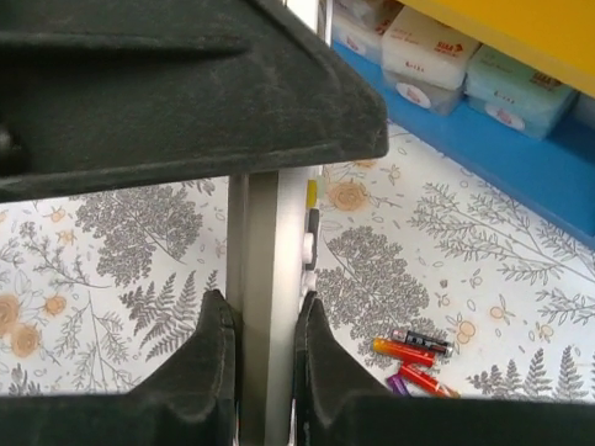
depth to the point at [349, 389]:
0.079 metres
less depth (the point at [22, 5] vs the point at [143, 351]):
the point at [22, 5]
Distance (the point at [157, 206], the point at [349, 389]):
0.393 metres
foreground pick, the point at [518, 111] vs the point at [157, 206]:
the point at [518, 111]
the point at [505, 271] camera distance:
0.361 metres
the point at [109, 175] depth estimate:
0.082 metres
